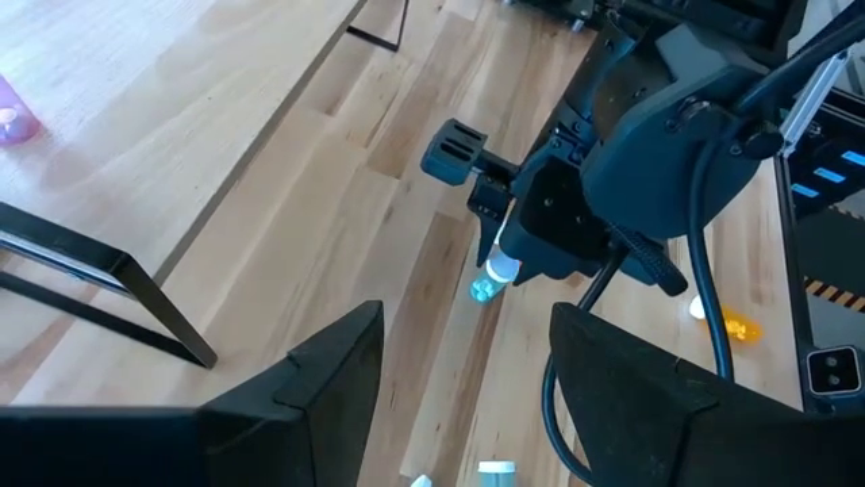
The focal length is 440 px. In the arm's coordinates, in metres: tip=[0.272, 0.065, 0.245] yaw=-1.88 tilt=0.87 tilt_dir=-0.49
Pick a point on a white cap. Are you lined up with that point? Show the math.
White cap: at (488, 467)
Spot straight below the gripper: (379, 434)
Gap right in the image ≈ 0.087 m
Gap up in the image ≈ -0.023 m
Image right, in the arm's axes = (cos(yaw), sin(yaw)) = (cos(-1.88), sin(-1.88)) = (-0.304, -0.953)
Image up, in the arm's axes = (-sin(yaw), cos(yaw)) = (0.953, -0.304)
Move = gap right × image right + gap up × image up = 0.087 × (-0.304, -0.953) + (-0.023) × (0.953, -0.304) = (-0.048, -0.076) m
Target = tip + move = (0.272, 0.065) + (-0.048, -0.076) = (0.224, -0.011) m
Length of the move = √((-0.048)² + (-0.076)²) = 0.090 m
Lined up (within 0.02 m)? 0.090 ≥ 0.02, so no
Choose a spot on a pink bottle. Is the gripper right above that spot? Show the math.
Pink bottle: at (25, 121)
Spot straight below the gripper: (379, 434)
Gap right in the image ≈ -0.204 m
Gap up in the image ≈ 0.129 m
Image right, in the arm's axes = (cos(yaw), sin(yaw)) = (cos(-1.88), sin(-1.88)) = (-0.304, -0.953)
Image up, in the arm's axes = (-sin(yaw), cos(yaw)) = (0.953, -0.304)
Move = gap right × image right + gap up × image up = -0.204 × (-0.304, -0.953) + 0.129 × (0.953, -0.304) = (0.185, 0.155) m
Target = tip + move = (0.272, 0.065) + (0.185, 0.155) = (0.457, 0.220) m
Length of the move = √(0.185² + 0.155²) = 0.241 m
Lined up (within 0.02 m)? 0.241 ≥ 0.02, so no
